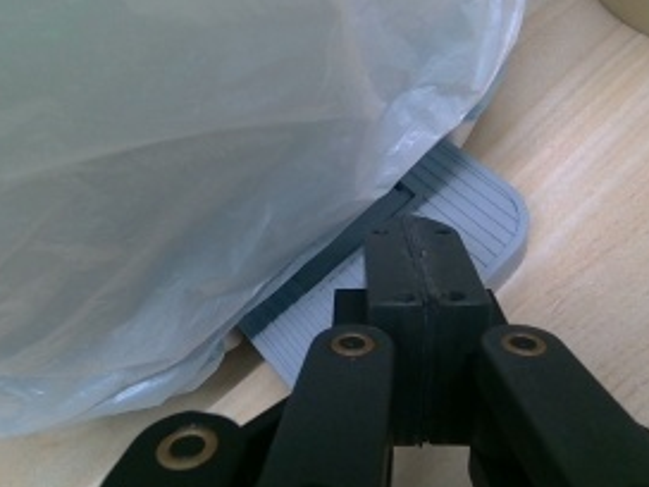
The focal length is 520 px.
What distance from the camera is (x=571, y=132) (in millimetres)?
132

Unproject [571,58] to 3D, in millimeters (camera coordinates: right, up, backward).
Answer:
(73, 55, -146)

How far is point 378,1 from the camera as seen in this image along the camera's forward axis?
3.19 inches

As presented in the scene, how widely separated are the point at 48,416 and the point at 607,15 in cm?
18.1

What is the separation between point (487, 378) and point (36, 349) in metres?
0.076

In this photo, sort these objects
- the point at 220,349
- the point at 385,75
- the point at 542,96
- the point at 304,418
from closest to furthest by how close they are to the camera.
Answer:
the point at 304,418 → the point at 385,75 → the point at 220,349 → the point at 542,96

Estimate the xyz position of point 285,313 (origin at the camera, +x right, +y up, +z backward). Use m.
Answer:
(-0.009, -0.016, -0.121)

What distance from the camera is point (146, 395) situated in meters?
0.113

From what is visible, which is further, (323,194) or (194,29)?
(323,194)

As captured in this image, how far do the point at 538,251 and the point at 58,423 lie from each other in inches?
4.33

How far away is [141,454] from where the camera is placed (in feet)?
0.175

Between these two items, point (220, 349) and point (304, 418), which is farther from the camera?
point (220, 349)

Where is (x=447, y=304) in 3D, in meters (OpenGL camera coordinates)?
(0.017, -0.008, -0.070)

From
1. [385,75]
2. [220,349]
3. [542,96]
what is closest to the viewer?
[385,75]

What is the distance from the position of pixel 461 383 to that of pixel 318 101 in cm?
4.7

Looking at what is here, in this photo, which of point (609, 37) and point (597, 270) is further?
point (609, 37)

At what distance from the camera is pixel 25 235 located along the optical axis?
0.241 ft

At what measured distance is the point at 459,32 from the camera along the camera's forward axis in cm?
9.5

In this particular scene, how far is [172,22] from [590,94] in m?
0.120

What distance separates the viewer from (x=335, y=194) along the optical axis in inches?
3.90

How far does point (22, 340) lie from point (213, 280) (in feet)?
0.107

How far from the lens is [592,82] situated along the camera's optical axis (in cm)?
13.8

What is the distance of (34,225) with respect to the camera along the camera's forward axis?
7.3cm
